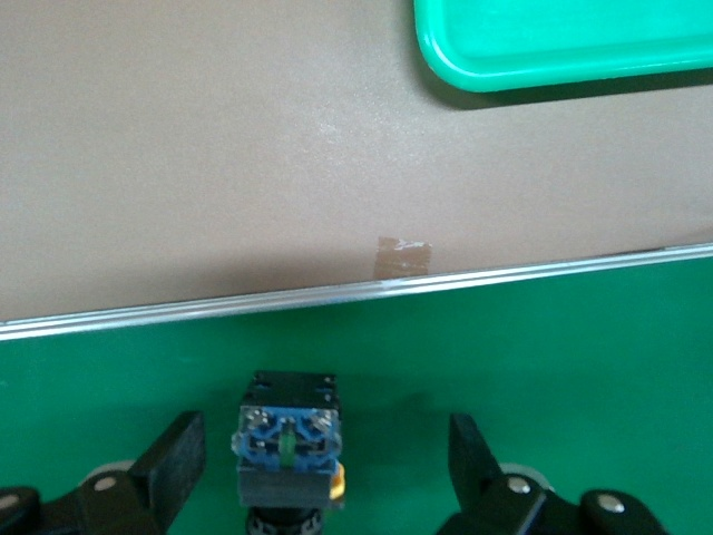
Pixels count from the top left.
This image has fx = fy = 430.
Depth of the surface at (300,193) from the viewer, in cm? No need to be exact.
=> Approx. 23 cm
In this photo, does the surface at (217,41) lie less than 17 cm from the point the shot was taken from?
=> No
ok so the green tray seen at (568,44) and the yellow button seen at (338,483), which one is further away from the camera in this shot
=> The green tray
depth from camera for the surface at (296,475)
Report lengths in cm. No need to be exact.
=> Approx. 14 cm
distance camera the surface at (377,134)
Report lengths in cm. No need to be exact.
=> Approx. 23 cm
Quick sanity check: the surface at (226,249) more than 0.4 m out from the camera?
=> No
